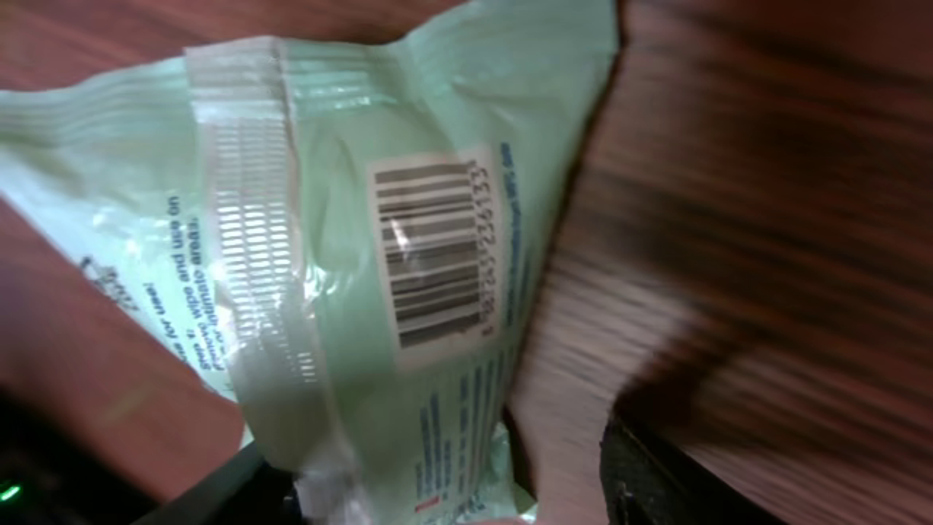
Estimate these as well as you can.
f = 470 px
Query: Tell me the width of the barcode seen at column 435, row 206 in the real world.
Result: 0.6 inches
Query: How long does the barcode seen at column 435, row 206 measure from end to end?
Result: 0.9 inches
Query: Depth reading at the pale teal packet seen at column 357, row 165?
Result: 2.3 inches
